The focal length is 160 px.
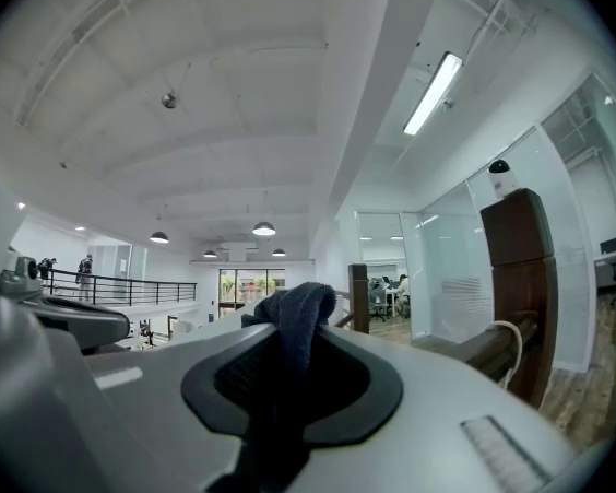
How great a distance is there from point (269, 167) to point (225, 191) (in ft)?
4.66

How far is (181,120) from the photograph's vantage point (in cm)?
188.4

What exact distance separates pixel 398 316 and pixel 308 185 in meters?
4.38

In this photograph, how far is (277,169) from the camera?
11.374ft

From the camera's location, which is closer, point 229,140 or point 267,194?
point 229,140

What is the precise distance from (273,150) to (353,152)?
2.29 m

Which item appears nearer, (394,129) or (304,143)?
(394,129)

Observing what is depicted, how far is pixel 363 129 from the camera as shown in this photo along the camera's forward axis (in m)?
0.99

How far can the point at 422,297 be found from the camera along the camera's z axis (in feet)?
8.52

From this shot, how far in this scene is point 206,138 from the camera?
7.785 feet

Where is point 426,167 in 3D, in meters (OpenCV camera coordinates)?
(2.152, -1.396, 2.456)

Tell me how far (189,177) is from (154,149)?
1.09 metres

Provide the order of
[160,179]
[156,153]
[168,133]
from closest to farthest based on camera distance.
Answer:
1. [168,133]
2. [156,153]
3. [160,179]

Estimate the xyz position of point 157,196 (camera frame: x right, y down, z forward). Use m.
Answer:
(-4.231, -1.419, 3.491)

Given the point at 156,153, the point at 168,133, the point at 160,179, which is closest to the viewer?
the point at 168,133

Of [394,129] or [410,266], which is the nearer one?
[394,129]

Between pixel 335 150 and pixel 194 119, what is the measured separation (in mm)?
2481

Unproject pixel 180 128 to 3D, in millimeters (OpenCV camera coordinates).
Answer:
(-2200, -2074, 2014)

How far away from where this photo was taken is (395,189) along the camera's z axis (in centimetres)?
294.5

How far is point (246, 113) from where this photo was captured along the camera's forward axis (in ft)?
6.79

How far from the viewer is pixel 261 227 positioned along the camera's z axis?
347.4 centimetres

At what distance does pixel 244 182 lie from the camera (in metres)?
3.75

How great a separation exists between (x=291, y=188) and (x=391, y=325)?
4171 millimetres
